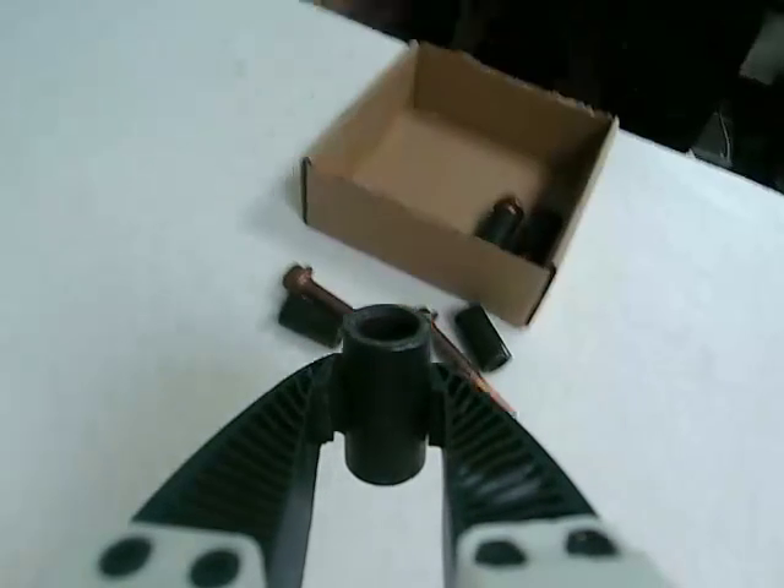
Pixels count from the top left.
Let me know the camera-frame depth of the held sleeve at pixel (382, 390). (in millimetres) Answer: Around 122 mm.
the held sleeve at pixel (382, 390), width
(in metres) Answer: Something like 0.021 m.
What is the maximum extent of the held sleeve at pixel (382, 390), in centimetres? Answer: That's around 4.5 cm.
